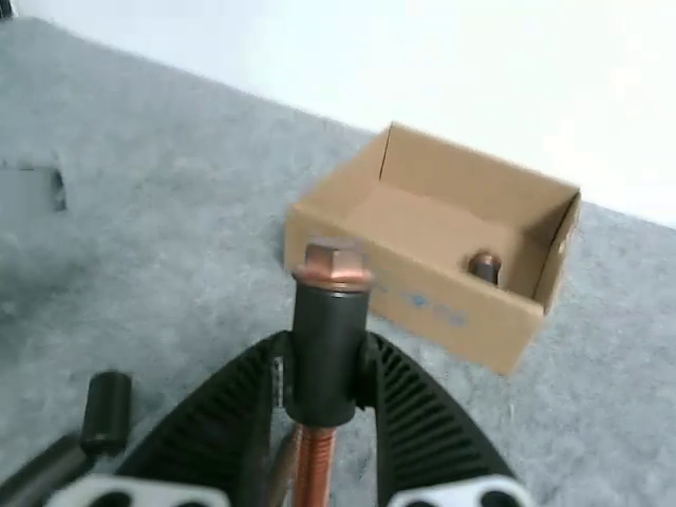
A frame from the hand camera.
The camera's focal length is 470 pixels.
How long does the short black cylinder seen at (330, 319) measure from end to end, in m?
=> 0.035 metres
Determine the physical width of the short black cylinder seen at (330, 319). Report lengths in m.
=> 0.016 metres
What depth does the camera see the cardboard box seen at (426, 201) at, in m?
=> 0.391 metres
